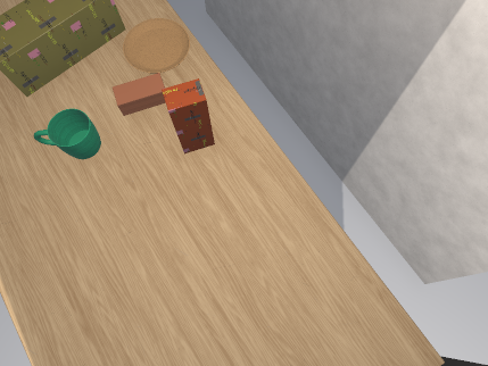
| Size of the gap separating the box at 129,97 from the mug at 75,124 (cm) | 5 centimeters |
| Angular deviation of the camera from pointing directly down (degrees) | 20 deg |
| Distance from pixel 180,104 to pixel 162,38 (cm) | 31 centimeters |
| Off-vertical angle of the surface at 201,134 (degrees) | 0 deg |
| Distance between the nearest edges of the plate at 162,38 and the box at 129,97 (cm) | 2 centimeters |
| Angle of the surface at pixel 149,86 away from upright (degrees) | 90 deg |
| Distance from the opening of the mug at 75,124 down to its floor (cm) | 7 centimeters |
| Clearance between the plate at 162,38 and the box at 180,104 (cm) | 14 centimeters |
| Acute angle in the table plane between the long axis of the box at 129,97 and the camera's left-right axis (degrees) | 20 deg |
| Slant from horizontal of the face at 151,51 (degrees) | 0 deg |
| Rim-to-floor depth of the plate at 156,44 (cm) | 1 centimeter |
